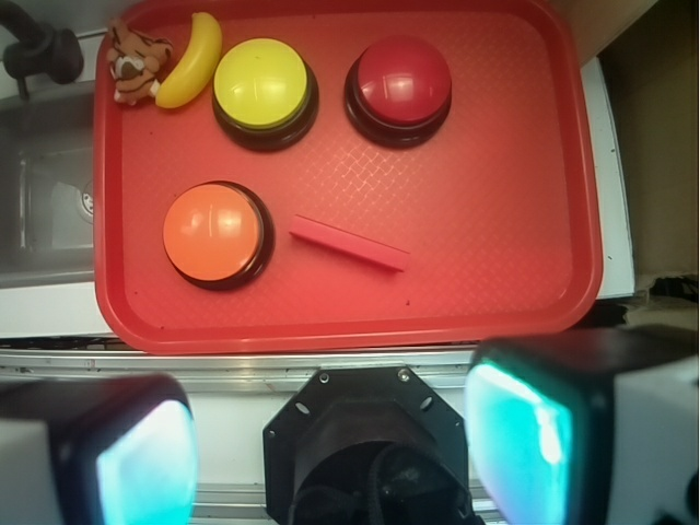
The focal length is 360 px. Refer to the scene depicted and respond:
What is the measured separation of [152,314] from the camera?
0.29 metres

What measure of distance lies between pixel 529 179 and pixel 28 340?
44.8 cm

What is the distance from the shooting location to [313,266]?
291 mm

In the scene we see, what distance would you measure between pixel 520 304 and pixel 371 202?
0.15 m

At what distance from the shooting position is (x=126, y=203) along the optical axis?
0.29 meters

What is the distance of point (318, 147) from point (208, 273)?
0.437ft

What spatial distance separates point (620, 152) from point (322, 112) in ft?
0.88

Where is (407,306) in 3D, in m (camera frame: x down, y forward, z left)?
(0.031, 0.290, -0.060)

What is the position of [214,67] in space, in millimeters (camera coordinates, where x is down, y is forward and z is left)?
(-161, 281, 94)

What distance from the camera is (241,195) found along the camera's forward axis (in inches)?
10.27

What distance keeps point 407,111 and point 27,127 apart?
332mm

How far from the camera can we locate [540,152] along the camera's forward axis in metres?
0.29

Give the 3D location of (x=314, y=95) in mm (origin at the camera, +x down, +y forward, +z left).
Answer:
(-134, 278, 14)

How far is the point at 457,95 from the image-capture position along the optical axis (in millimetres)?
295

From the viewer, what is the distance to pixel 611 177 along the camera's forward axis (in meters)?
0.30

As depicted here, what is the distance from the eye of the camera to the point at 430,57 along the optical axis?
256mm

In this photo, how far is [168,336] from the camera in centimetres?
28.5

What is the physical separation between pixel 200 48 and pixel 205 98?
0.04 m
